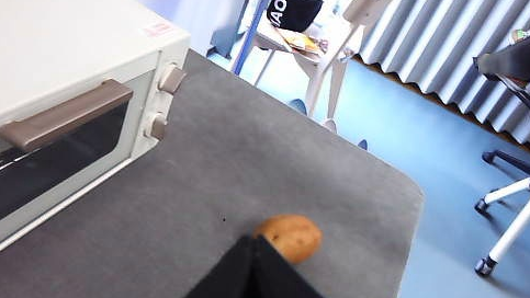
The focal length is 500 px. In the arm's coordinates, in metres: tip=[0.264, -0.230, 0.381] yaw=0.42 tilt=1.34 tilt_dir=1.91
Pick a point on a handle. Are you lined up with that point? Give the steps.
Handle: at (35, 132)
Where the gripper would land if it went straight down: below the image
Offset right in the image ≈ -0.128 m
Offset up in the image ≈ 0.250 m
Image right, in the arm's axes = (cos(yaw), sin(yaw)) = (cos(0.42), sin(0.42)) = (0.913, 0.408)
Image up, in the arm's axes = (-sin(yaw), cos(yaw)) = (-0.408, 0.913)
Move = offset right * image right + offset up * image up = -0.128 * (0.913, 0.408) + 0.250 * (-0.408, 0.913) = (-0.219, 0.176) m
Goal = tip + move = (0.264, -0.230) + (-0.219, 0.176) = (0.045, -0.054) m
Distance to move = sqrt((-0.219)^2 + 0.176^2) = 0.281 m
Lined up (within 0.02 m)? 0.281 >= 0.02, so no
